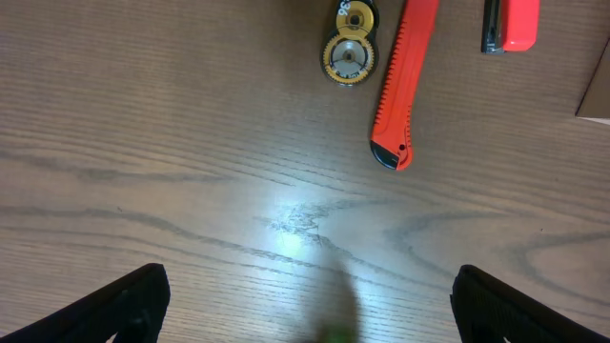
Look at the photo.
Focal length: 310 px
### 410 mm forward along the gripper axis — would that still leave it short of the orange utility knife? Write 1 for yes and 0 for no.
0

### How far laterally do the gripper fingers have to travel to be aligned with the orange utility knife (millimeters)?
70 to the right

